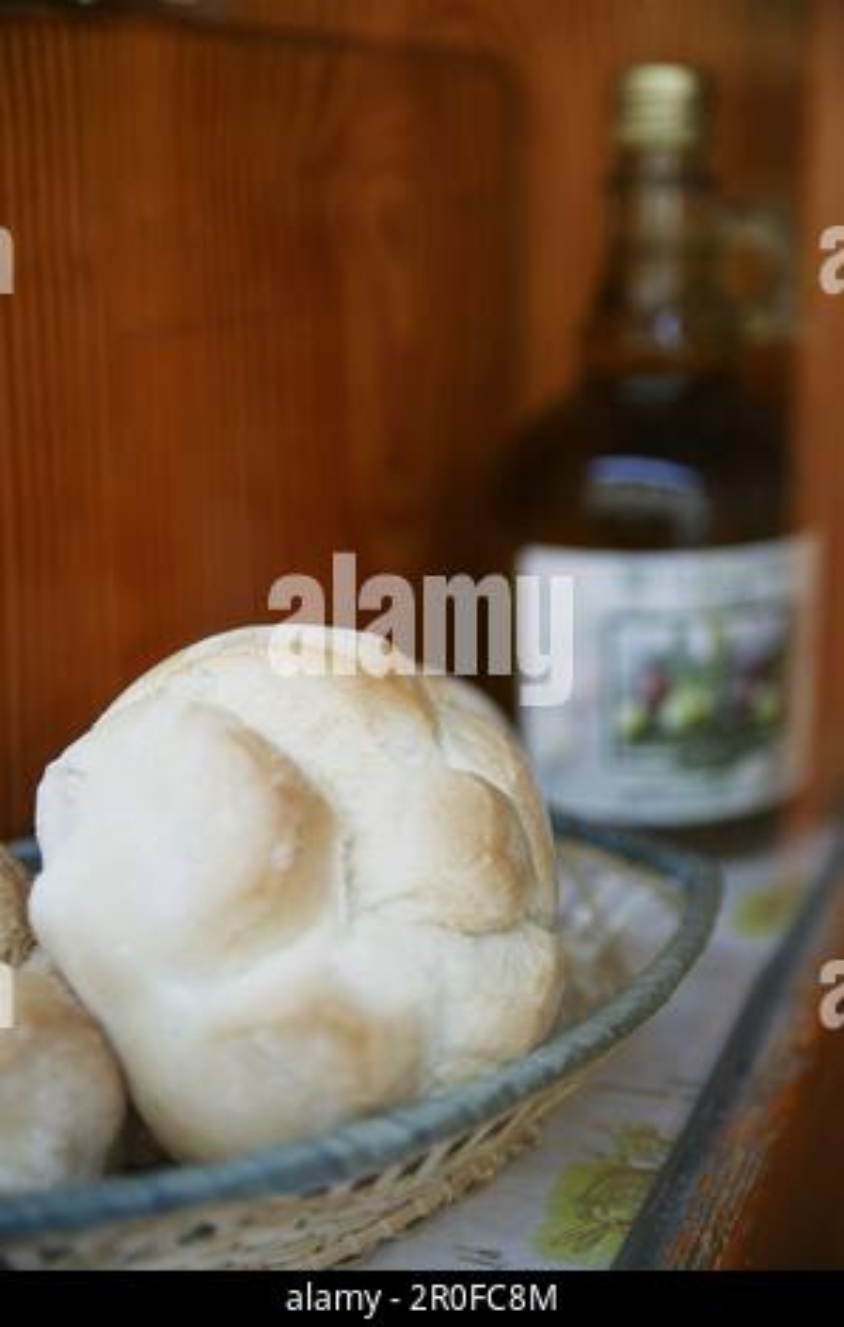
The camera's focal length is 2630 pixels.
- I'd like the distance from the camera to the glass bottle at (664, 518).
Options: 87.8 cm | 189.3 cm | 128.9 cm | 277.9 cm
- 87.8 cm
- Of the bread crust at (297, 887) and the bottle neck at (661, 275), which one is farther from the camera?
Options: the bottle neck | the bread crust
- the bottle neck
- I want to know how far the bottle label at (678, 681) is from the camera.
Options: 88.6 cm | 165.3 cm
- 88.6 cm
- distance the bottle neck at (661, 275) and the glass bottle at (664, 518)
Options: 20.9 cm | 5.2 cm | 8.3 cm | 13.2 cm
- 8.3 cm
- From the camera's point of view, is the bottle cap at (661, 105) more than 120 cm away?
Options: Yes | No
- No
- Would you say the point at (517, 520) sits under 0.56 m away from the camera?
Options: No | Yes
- No
